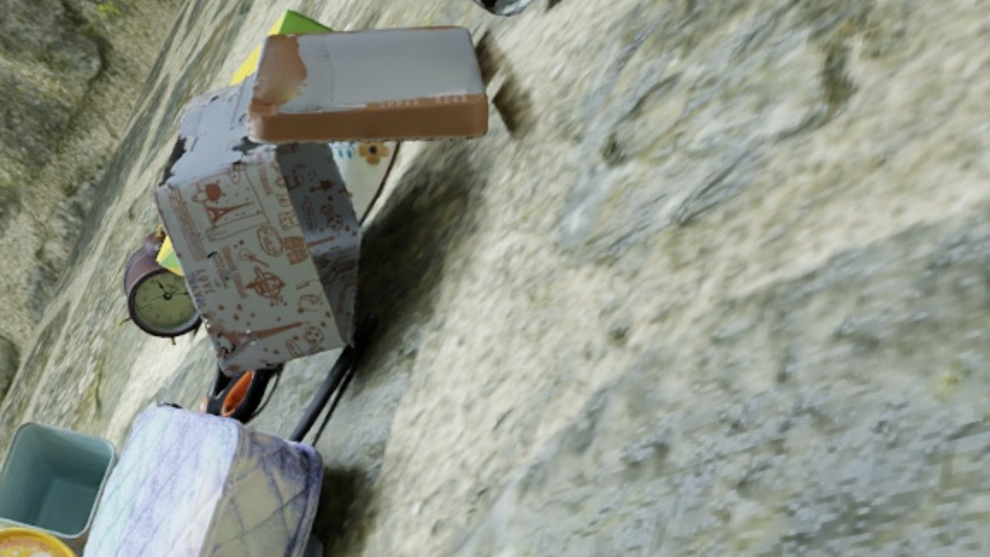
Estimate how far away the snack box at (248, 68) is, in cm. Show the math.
Opposite edges: (305, 15), (156, 258)
Real size: about 24.9 cm
Size in the image = sqrt((305 - 156)^2 + (258 - 15)^2) = 285 px
Focal length: about 1580 px
Depth = focal length * real size / size in the image = 1580 * 24.9 / 285 = 138.0 cm
